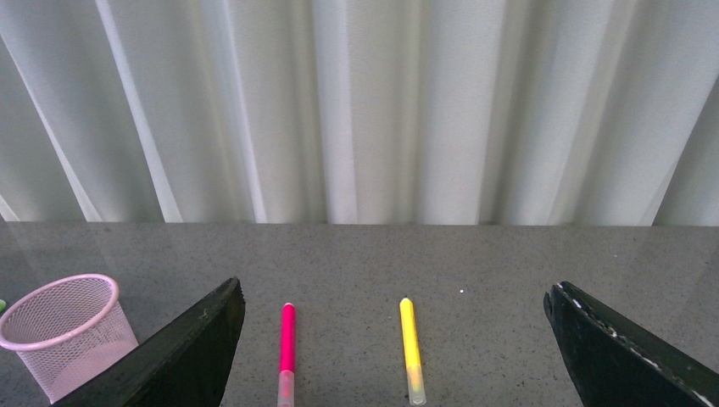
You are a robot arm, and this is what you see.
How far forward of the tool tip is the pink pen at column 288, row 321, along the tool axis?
18.9 centimetres.
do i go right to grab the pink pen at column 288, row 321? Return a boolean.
False
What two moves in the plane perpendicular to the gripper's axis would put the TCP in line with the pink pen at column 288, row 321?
Left: 9.4 centimetres, down: 23.6 centimetres.
